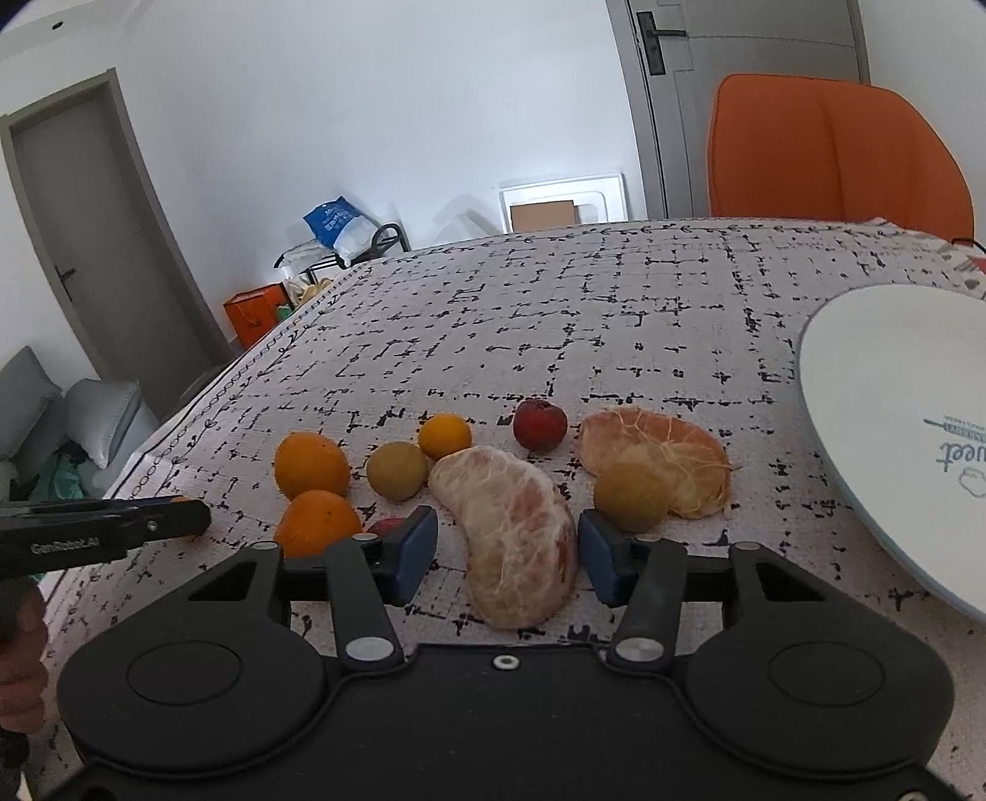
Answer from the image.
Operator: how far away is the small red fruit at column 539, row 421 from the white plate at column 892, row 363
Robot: About 18.4 centimeters.
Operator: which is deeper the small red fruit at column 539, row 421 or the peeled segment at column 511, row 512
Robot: The small red fruit.
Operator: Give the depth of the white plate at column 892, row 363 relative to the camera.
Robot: About 17.0 centimeters.
